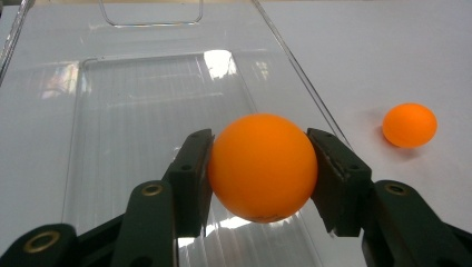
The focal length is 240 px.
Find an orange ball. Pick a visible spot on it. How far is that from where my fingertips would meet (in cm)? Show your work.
Where the fingertips would meet: pixel (256, 149), depth ≈ 11.4 cm
Orange ball: pixel (410, 122), depth ≈ 20.1 cm
Forward = object depth - fingertip depth = 20.1 - 11.4 = 8.7 cm
Right of the fingertips ≈ 13.6 cm
Down from the fingertips ≈ -1.6 cm
Distance = √(forward² + right² + down²) = √(8.7² + 13.6² + (-1.6)²) = 16.2 cm
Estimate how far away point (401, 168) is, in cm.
21.2
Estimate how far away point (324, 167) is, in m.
0.079
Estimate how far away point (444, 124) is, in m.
0.252
